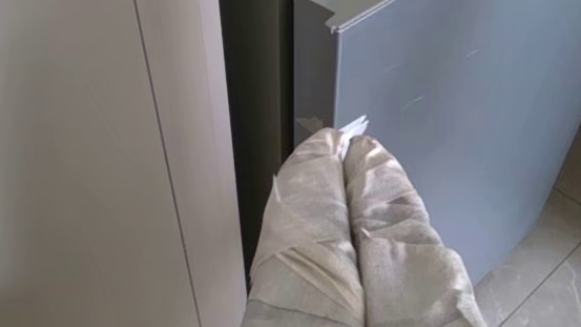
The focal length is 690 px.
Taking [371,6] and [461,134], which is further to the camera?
[461,134]

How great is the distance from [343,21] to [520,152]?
0.56 metres

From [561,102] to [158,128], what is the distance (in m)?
0.65

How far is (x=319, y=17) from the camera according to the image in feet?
1.61

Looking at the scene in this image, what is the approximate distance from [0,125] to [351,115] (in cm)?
26.0

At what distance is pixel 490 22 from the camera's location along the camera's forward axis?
63.6 centimetres

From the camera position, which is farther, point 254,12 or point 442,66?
point 442,66

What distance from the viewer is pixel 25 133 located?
1.417 ft

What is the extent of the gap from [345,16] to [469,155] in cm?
37.4

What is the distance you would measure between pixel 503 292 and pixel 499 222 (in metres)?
0.24

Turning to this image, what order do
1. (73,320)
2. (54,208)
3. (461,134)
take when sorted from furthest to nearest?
(461,134)
(73,320)
(54,208)

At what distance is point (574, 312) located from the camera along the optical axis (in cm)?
123.8

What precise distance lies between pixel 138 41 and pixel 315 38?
0.415 feet

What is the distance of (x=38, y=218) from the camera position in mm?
480

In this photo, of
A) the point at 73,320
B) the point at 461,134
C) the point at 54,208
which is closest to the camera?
the point at 54,208

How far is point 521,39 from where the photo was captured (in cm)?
71.7

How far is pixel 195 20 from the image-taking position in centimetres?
48.9

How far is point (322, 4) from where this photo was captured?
48.8 cm

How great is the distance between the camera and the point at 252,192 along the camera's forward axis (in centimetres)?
69.5

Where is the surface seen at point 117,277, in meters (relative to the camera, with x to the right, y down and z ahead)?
(-0.149, 0.097, 0.587)

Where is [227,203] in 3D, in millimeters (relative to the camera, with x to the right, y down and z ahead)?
(-60, 38, 654)

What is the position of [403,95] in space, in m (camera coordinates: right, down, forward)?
(0.097, -0.058, 0.594)
